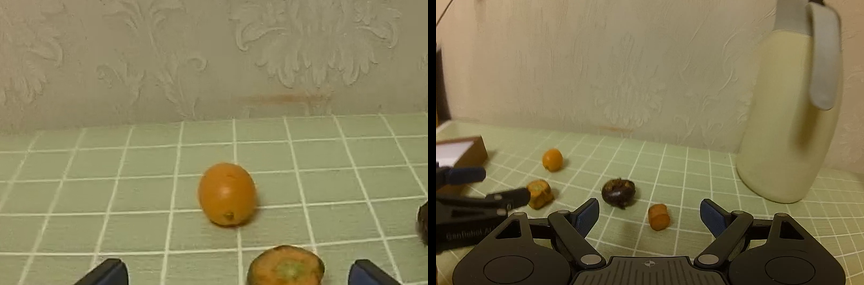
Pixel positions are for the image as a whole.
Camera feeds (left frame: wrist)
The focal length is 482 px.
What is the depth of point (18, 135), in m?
0.349
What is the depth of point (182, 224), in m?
0.261
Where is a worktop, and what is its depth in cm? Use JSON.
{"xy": [382, 155], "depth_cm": 31.4}
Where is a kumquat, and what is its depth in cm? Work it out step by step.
Position in the image: (227, 195)
Edge pixels: (218, 163), (237, 227)
Apparent size = √((237 - 218)² + (227 - 163)²) = 67 px
Real size ≈ 3.5 cm
Depth = focal length × real size / apparent size = 482 × 3.5 / 67 = 25.2 cm
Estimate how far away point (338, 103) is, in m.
0.389
